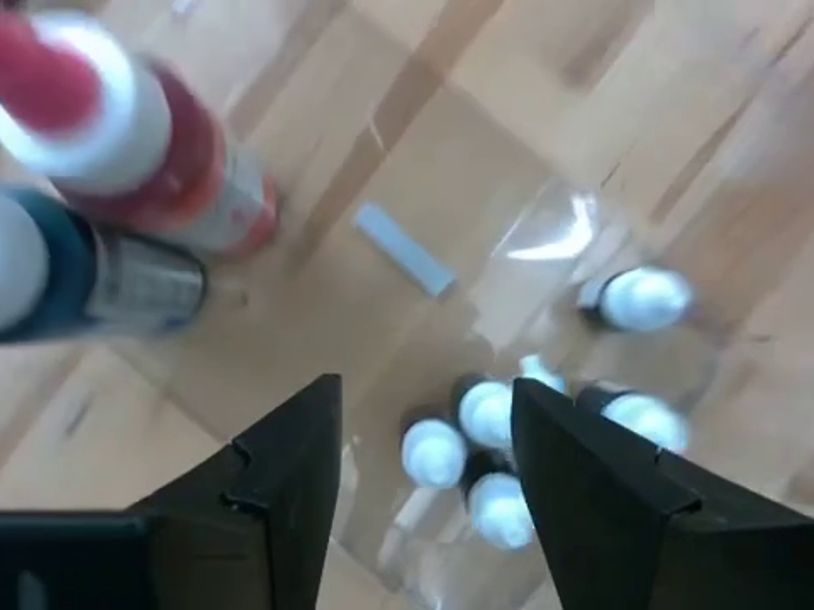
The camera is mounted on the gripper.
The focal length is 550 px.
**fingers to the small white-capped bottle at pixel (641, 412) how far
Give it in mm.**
70

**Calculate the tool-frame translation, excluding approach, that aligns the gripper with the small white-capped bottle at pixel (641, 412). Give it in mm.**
right 58, down 21

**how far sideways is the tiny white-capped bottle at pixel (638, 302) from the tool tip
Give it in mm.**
right 56

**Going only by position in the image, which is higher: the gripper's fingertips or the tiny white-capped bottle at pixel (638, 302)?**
The tiny white-capped bottle at pixel (638, 302)

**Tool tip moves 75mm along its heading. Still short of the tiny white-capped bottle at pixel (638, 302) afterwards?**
No

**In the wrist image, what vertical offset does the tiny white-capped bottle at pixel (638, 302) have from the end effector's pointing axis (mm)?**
up 7

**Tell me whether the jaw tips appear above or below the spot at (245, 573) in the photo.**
Above

